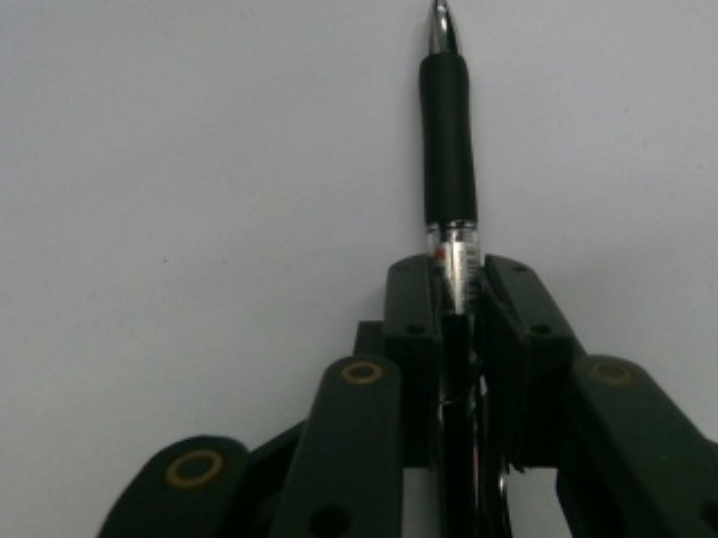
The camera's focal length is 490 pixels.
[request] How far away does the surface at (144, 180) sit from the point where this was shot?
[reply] 0.119 metres.
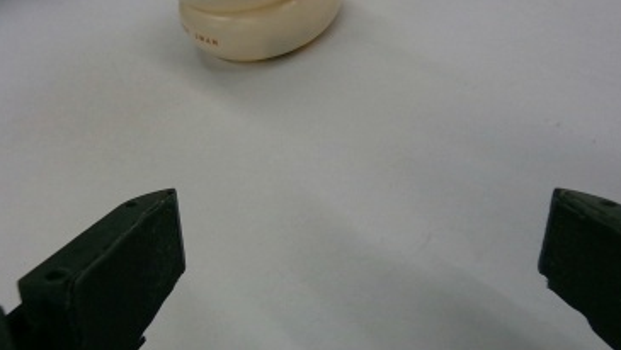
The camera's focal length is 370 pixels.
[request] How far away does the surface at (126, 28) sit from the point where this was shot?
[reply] 0.280 metres.
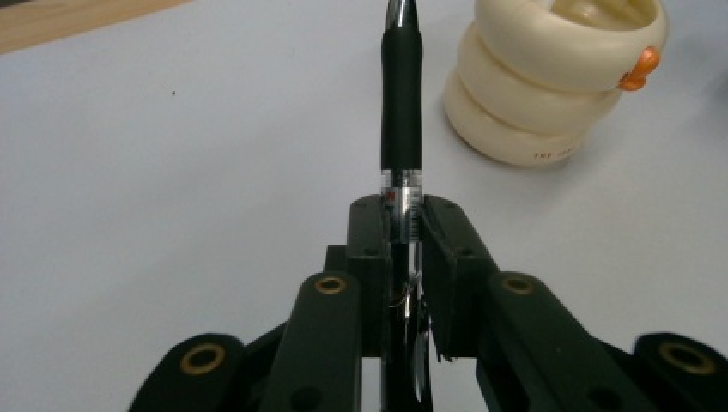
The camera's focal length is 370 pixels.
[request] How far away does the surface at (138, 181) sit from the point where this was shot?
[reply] 0.223 metres.
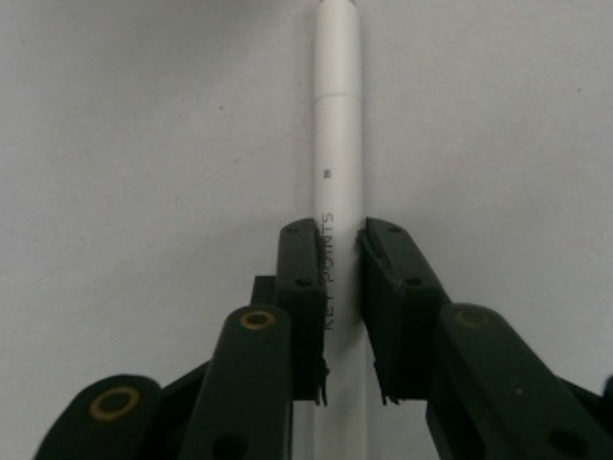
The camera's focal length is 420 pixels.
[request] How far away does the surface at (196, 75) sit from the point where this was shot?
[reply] 0.117 metres.
